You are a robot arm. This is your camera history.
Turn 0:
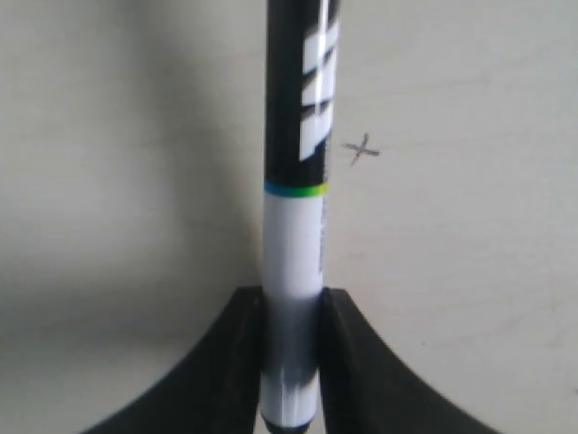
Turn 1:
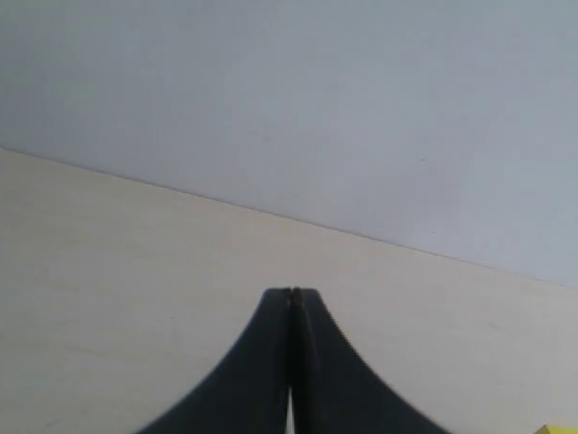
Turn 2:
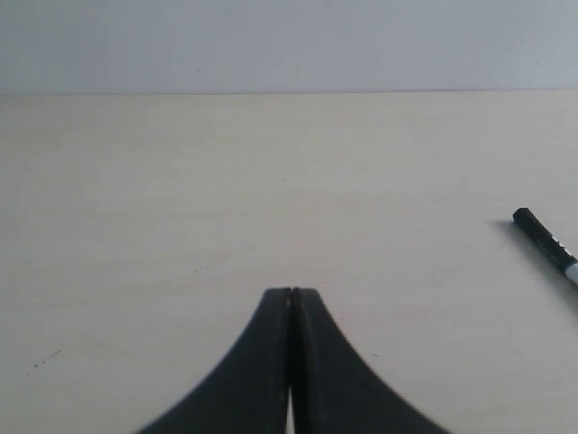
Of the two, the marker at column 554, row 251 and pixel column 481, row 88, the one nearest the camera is the marker at column 554, row 251.
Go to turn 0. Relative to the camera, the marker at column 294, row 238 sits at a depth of 97 millimeters.
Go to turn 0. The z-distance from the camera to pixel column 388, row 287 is 131 millimeters.
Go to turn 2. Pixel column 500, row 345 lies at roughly 326 millimeters from the camera.
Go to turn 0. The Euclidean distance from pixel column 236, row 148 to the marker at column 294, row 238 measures 33 millimeters.
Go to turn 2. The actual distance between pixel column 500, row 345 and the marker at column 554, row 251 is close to 118 millimeters.
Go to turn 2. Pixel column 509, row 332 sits 335 millimeters from the camera.
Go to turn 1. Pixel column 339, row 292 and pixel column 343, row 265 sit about 60 millimeters from each other.
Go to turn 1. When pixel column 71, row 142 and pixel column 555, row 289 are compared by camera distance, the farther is pixel column 555, row 289.
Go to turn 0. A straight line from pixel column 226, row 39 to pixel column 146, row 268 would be 62 millimeters long.
